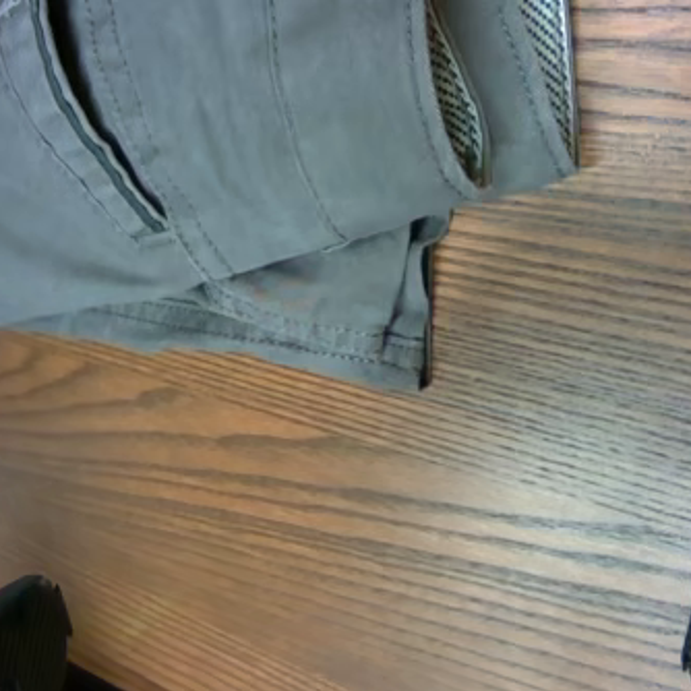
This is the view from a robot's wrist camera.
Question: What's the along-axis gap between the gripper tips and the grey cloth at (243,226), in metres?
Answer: 0.125 m

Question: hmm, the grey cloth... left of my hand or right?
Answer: left

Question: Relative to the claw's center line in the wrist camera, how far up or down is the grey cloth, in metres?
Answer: up by 0.027 m

